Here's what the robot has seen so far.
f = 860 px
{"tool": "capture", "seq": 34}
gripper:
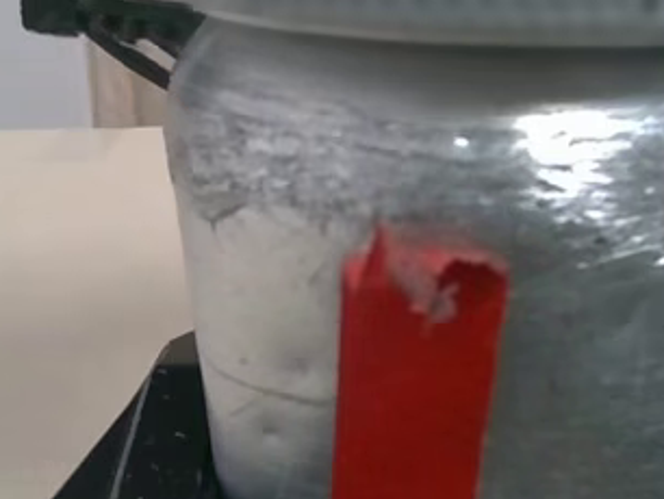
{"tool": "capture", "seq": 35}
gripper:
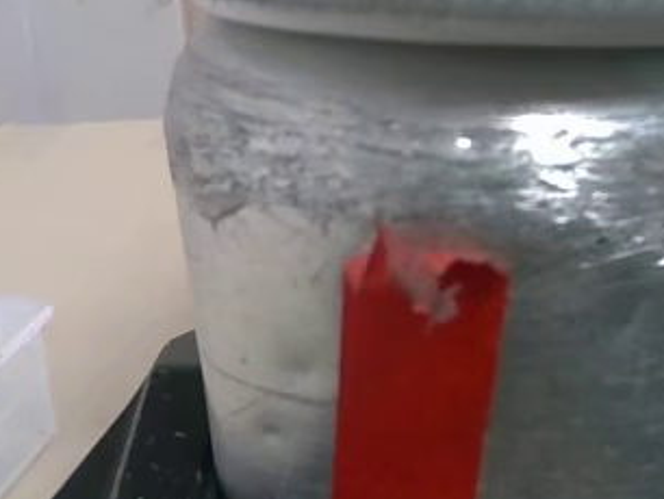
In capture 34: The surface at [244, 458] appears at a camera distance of 6 centimetres.
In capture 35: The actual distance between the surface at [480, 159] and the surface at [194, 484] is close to 3 centimetres.
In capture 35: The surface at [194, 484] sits 6 centimetres from the camera.
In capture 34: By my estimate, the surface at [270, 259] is 6 centimetres from the camera.
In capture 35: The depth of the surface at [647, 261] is 6 centimetres.
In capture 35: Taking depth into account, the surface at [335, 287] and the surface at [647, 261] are 2 centimetres apart.
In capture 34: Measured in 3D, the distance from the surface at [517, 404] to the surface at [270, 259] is 2 centimetres.
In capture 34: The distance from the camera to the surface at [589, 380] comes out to 6 centimetres.
